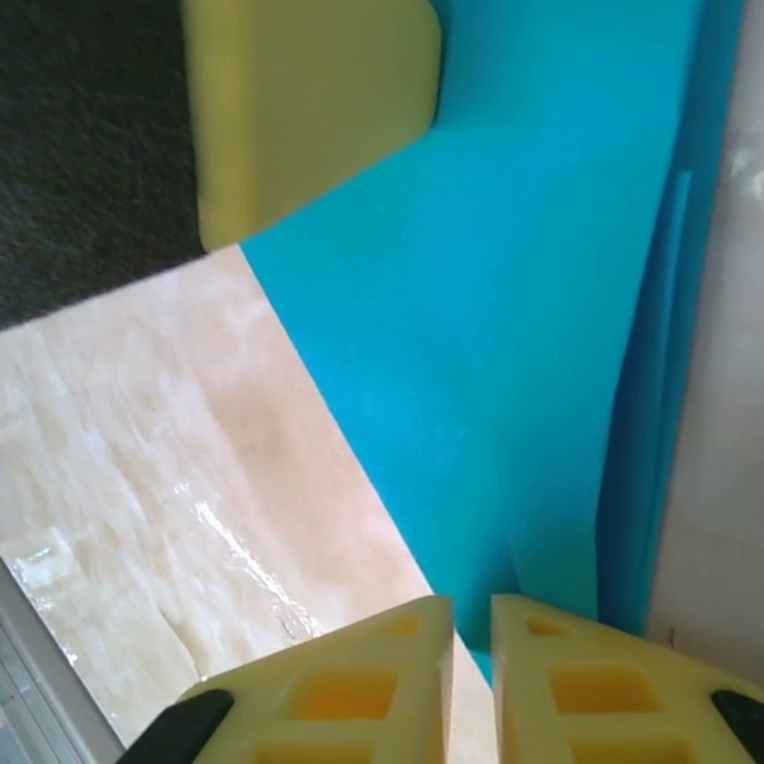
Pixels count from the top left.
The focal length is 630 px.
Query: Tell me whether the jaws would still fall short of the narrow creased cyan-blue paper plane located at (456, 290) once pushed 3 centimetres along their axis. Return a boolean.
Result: False
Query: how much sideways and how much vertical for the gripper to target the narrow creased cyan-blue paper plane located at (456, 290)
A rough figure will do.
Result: 0 centimetres to the left, 5 centimetres up.
